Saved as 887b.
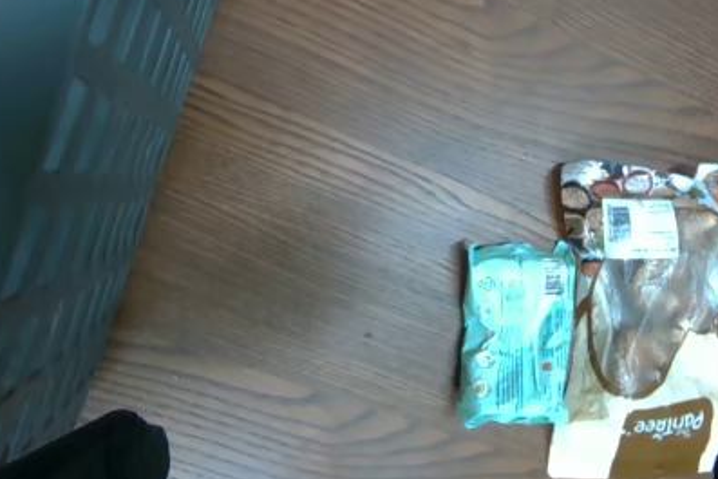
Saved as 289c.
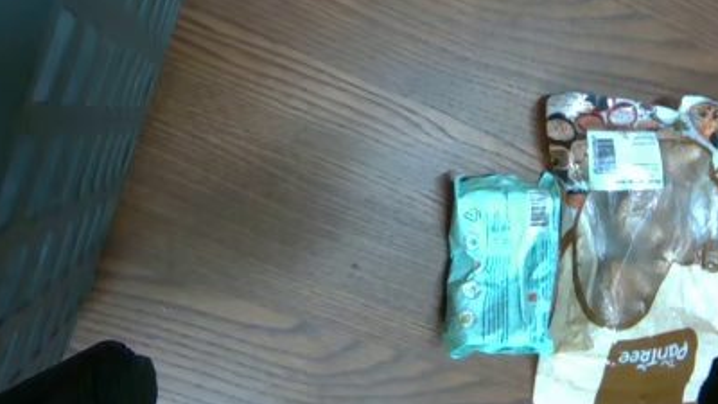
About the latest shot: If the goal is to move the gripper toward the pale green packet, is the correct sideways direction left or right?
right
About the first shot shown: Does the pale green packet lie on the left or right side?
right
